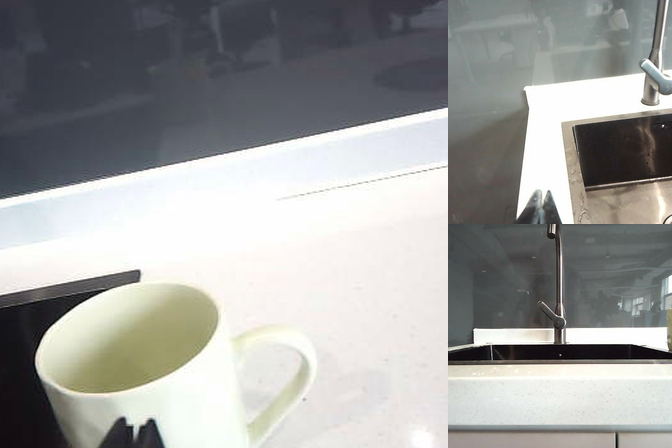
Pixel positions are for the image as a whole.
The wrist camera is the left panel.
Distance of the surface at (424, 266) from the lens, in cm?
43.7 centimetres
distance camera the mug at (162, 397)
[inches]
9.1 inches
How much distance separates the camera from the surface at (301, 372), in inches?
10.9 inches
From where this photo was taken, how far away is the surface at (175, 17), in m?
0.545 metres
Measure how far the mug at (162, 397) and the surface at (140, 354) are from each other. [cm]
7.9 centimetres
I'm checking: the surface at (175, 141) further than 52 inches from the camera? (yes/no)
no
